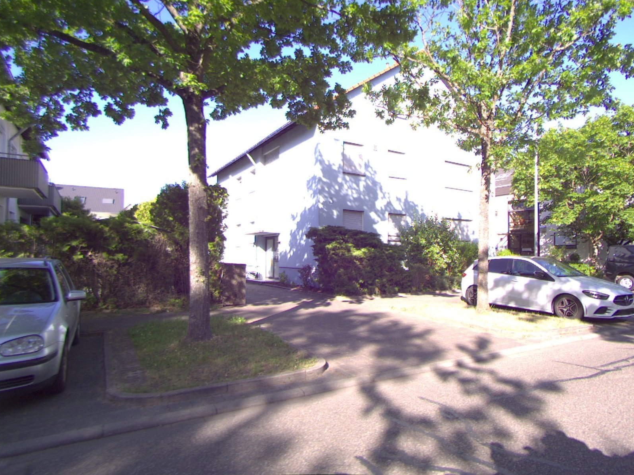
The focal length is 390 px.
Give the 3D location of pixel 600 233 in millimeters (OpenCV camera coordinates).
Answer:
(17806, -227, 23991)

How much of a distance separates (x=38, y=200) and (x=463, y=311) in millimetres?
19440

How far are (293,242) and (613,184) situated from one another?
14534mm

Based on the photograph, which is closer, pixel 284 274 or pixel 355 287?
pixel 355 287

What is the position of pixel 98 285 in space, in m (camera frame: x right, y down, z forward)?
(-5.13, 1.09, 9.29)

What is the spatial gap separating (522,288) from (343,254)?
17.1 feet

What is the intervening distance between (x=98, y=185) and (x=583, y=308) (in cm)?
6036

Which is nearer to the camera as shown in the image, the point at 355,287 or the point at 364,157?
the point at 355,287

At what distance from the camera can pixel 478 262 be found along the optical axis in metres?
9.63

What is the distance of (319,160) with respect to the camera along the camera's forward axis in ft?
51.4

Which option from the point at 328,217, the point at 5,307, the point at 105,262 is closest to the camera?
the point at 5,307

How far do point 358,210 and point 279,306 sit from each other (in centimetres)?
729

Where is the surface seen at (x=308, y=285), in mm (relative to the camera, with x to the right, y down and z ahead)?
(-320, 1822, 15223)

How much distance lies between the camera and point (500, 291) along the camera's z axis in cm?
1096

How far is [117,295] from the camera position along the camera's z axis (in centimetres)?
968

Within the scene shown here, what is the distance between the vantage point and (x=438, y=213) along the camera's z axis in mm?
18980

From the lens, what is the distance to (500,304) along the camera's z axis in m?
11.6

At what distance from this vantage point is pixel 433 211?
668 inches

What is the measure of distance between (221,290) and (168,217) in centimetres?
232

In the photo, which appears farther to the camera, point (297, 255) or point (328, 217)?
point (297, 255)

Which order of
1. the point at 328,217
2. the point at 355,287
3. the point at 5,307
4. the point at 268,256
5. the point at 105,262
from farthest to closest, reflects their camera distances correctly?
the point at 268,256
the point at 328,217
the point at 355,287
the point at 105,262
the point at 5,307

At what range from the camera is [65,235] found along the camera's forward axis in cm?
888

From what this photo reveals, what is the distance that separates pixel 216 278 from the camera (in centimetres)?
1042
